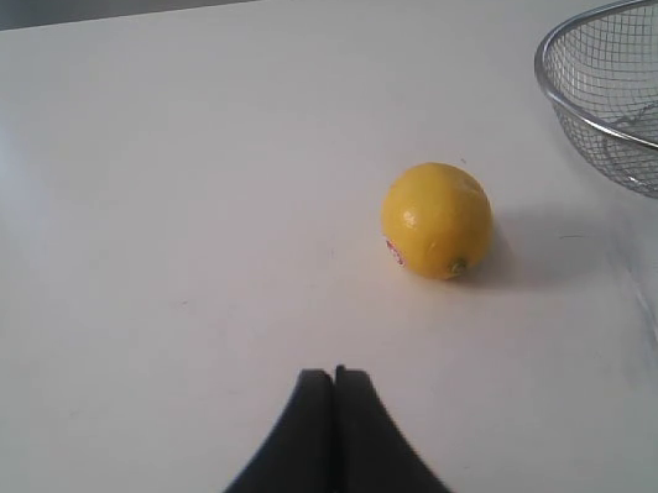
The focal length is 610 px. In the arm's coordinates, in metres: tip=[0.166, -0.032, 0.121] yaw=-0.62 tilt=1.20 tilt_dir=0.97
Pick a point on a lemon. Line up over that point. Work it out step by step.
Lemon: at (435, 220)
Where the gripper would land: below the picture
Error right in the picture ≈ 0.047 m
Error up in the picture ≈ 0.158 m
Picture right, in the arm's axes = (cos(yaw), sin(yaw)) = (cos(-0.62), sin(-0.62)) = (0.814, -0.581)
Picture up, in the arm's axes = (-sin(yaw), cos(yaw)) = (0.581, 0.814)
Move = error right · picture right + error up · picture up = 0.047 · (0.814, -0.581) + 0.158 · (0.581, 0.814) = (0.130, 0.101) m
New position = tip + move = (0.166, -0.032) + (0.130, 0.101) = (0.296, 0.069) m
Distance to move = √(0.130² + 0.101²) = 0.165 m
Already lined up (within 0.02 m)? 0.165 ≥ 0.02, so no
